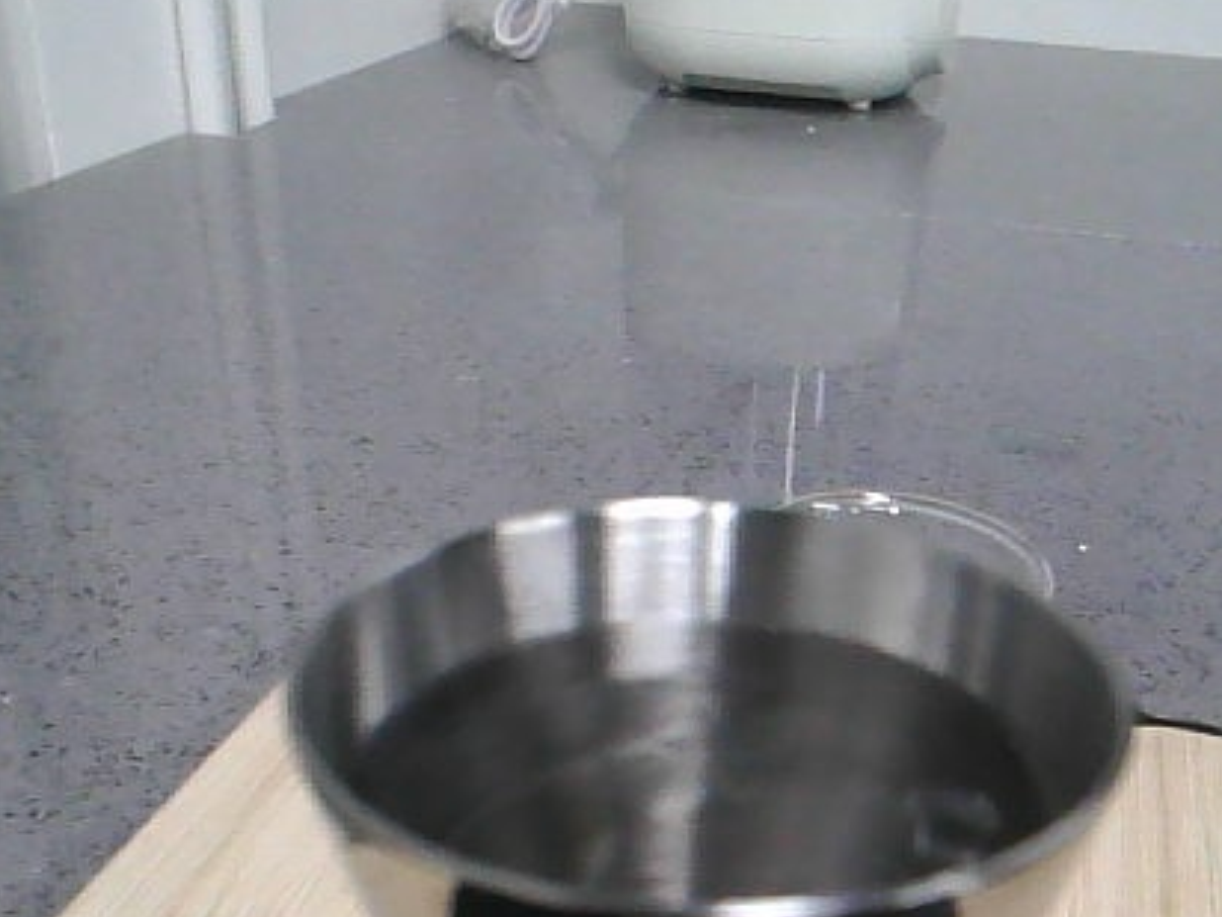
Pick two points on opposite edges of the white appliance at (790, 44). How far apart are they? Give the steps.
Physical size ≈ 20.3 cm
Edge pixels: (630, 44), (947, 44)
Size in the image = 947 − 630 = 317 px
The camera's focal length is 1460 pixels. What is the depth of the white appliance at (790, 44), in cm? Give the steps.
Depth = focal length × physical size ÷ size in the image = 1460 × 20.3 ÷ 317 = 93.5 cm
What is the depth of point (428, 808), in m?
0.10
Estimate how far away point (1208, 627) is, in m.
0.38
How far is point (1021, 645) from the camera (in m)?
0.09
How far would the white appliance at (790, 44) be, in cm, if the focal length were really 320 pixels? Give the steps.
Depth = focal length × physical size ÷ size in the image = 320 × 20.3 ÷ 317 = 20.5 cm
